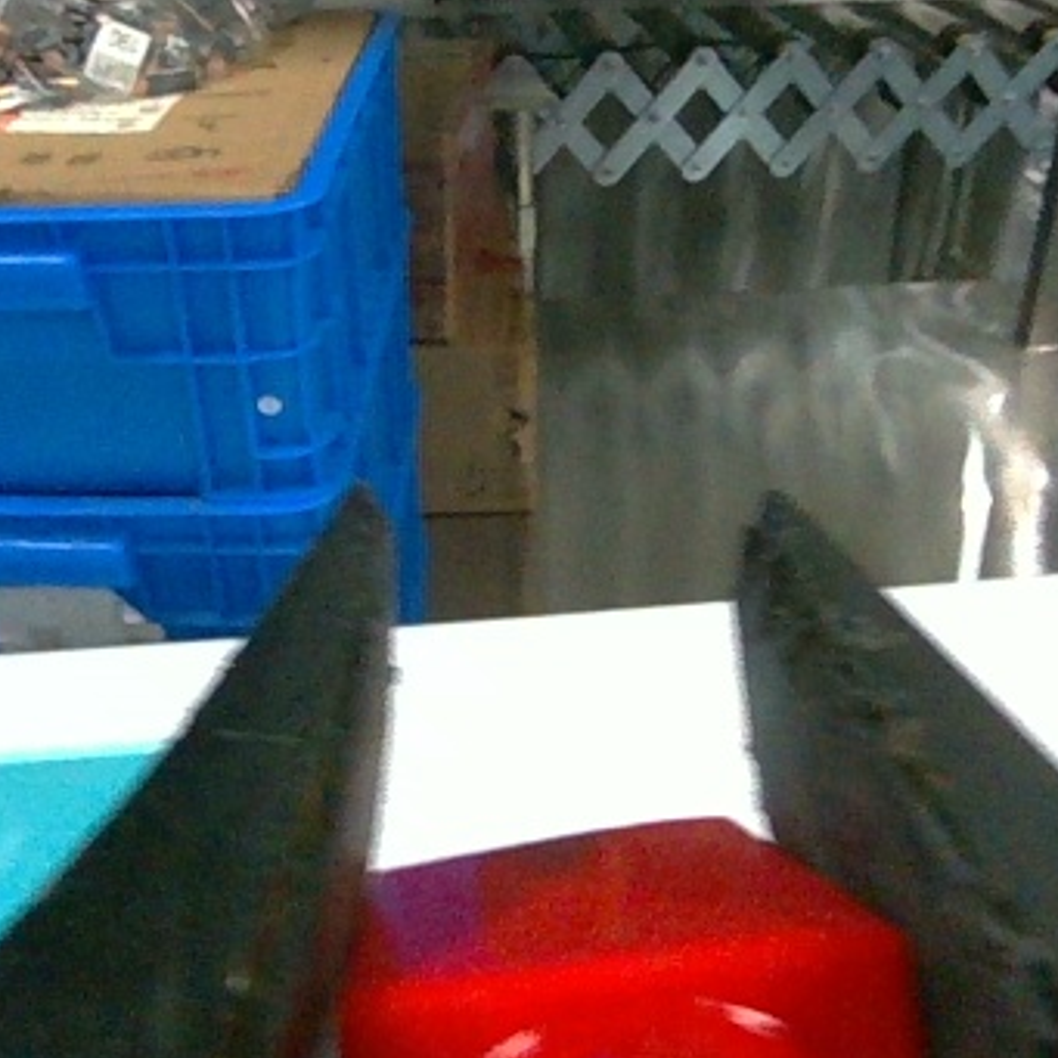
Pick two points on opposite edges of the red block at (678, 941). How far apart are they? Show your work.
Actual size ~ 3.0 cm
Edges: (361, 941), (904, 941)
Size in pixels = 904 - 361 = 543 px
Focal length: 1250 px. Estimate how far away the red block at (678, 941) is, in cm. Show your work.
Distance = focal length * actual size / size in pixels = 1250 * 3.0 / 543 = 6.9 cm
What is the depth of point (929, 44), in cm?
153.3
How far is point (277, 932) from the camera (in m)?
0.061
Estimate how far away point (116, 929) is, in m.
0.061
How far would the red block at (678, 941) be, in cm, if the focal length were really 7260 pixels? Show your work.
Distance = focal length * actual size / size in pixels = 7260 * 3.0 / 543 = 40.1 cm
